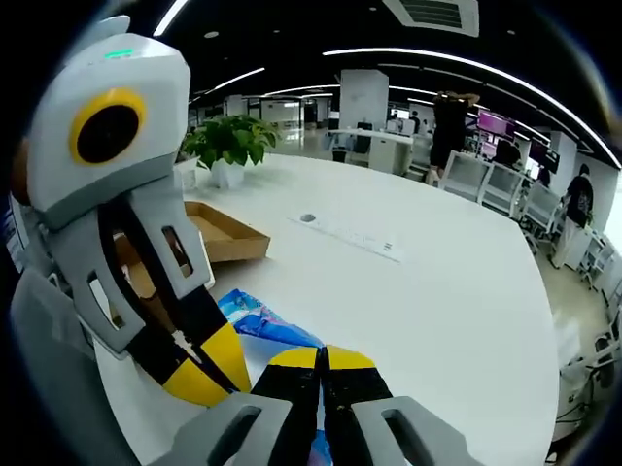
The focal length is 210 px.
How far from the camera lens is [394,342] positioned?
0.253 meters

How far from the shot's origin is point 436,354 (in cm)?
23.0

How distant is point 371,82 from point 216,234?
19.254 ft

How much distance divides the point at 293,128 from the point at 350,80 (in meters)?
2.289

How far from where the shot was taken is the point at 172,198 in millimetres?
81

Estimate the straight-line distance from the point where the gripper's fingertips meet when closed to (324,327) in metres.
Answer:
0.159

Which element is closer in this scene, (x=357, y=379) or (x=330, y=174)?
(x=357, y=379)

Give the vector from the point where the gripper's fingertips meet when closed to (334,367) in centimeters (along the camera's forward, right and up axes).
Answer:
(-4.9, -0.5, 0.4)

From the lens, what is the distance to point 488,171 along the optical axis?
1283mm

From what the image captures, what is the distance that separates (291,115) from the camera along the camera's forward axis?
17.368 ft

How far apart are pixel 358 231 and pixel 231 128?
0.564 metres

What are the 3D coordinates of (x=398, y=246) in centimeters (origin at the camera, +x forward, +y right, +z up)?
(43.4, 17.4, 0.7)

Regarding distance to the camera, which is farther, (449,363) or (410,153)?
(410,153)

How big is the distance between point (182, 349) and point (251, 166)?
3.628ft

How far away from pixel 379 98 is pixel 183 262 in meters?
6.039

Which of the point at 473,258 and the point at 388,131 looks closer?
the point at 473,258

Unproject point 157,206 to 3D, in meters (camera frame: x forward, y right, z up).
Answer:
(0.073, -0.077, 0.020)

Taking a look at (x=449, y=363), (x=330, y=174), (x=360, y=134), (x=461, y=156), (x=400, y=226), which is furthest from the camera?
(x=360, y=134)

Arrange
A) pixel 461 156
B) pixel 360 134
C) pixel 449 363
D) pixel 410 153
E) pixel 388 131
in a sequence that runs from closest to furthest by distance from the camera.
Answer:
pixel 449 363, pixel 461 156, pixel 410 153, pixel 360 134, pixel 388 131

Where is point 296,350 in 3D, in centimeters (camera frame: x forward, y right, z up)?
(9.4, -1.2, -5.1)

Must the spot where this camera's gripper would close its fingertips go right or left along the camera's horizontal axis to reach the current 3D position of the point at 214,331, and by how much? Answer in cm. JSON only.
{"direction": "left", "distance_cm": 6.1}

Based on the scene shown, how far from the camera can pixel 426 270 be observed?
371 millimetres

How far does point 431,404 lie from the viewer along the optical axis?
17.2 cm

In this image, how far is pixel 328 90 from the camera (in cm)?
469.3

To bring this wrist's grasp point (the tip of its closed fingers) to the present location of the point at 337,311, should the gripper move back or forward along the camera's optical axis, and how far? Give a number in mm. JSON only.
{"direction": "forward", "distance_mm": 173}

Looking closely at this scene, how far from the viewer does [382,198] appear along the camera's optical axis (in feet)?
2.126

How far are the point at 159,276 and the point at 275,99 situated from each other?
6.991m
